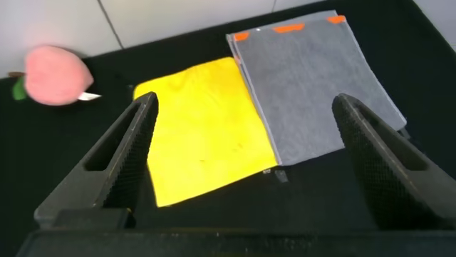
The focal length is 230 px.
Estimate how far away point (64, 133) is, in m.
0.461
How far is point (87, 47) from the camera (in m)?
0.493
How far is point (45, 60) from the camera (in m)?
0.447
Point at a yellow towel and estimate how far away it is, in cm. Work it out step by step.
Position in the image: (211, 149)
Endpoints: (179, 72), (218, 187)
Size in the image = √((218 − 179)² + (187 − 72)²) = 121 px
True size ≈ 26.9 cm
Distance from the camera = focal length × true size / size in the image = 230 × 26.9 / 121 = 51.1 cm
